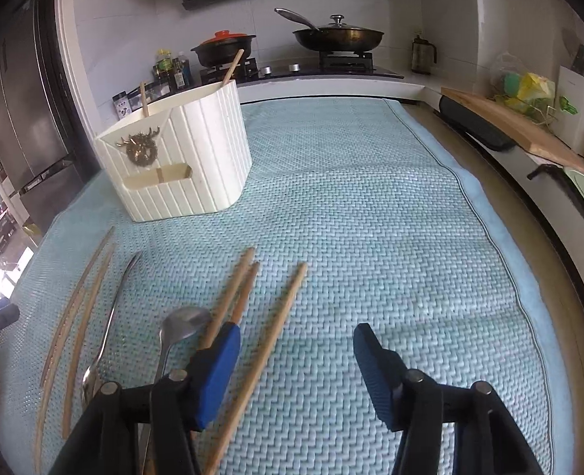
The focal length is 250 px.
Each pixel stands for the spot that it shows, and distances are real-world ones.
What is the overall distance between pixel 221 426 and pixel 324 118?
0.501m

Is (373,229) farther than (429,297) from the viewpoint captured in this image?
Yes

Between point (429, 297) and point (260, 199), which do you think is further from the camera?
point (260, 199)

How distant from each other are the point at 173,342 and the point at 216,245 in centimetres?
10.2

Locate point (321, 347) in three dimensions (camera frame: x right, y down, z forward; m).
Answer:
(0.019, 0.070, 0.148)

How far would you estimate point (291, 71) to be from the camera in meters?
0.657

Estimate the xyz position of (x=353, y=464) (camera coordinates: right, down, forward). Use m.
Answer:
(0.034, 0.123, 0.090)

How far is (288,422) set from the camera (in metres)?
0.114

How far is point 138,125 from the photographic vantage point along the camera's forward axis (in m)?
0.184

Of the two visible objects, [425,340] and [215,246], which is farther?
[215,246]

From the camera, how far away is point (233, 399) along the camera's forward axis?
0.126 meters

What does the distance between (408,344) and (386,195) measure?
16.6 centimetres

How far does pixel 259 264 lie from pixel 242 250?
25 millimetres

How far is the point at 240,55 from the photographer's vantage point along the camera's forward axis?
255 mm

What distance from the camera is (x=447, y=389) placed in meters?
0.061

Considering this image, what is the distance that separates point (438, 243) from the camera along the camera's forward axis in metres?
0.199

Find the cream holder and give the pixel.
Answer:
(187, 163)

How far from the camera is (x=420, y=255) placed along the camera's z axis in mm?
191
